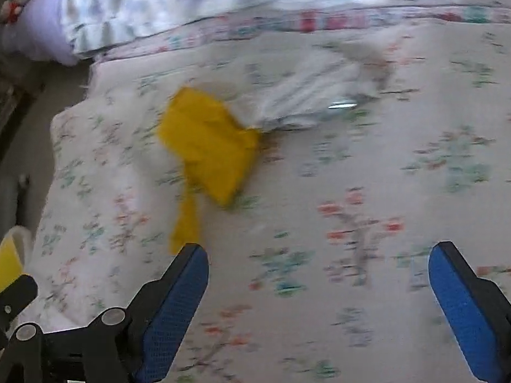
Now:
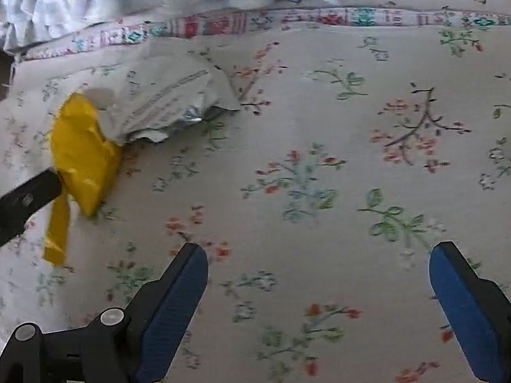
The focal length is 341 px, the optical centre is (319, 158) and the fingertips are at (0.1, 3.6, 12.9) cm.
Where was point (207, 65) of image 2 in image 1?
[342, 56]
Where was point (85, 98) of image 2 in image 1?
[199, 91]
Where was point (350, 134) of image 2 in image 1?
[491, 116]
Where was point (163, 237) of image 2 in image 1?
[318, 220]
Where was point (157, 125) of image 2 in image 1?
[308, 112]
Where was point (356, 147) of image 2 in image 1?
[498, 127]
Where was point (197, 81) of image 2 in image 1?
[342, 70]
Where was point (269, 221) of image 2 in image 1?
[434, 195]
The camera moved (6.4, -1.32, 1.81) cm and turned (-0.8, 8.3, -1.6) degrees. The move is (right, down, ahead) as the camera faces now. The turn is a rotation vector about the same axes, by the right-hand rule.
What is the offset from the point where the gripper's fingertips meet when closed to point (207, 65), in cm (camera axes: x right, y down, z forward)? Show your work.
In image 1: (342, 56)
Lens distortion: too large to triangulate
Depth ≈ 22.6 cm
Right of the camera ≈ -8.0 cm
Down from the camera ≈ -6.6 cm
From the fingertips = (right, down, depth) - fingertips = (-8.0, -6.6, 22.6) - (0.1, 3.6, 12.9) = (-8.1, -10.2, 9.7) cm
Between the fingers? no
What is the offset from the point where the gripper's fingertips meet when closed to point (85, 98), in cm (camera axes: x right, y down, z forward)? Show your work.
In image 1: (199, 91)
Lens distortion: too large to triangulate
Depth ≈ 24.5 cm
Right of the camera ≈ -20.6 cm
Down from the camera ≈ -5.3 cm
From the fingertips = (right, down, depth) - fingertips = (-20.6, -5.3, 24.5) - (0.1, 3.6, 12.9) = (-20.7, -8.9, 11.6) cm
Between the fingers? no
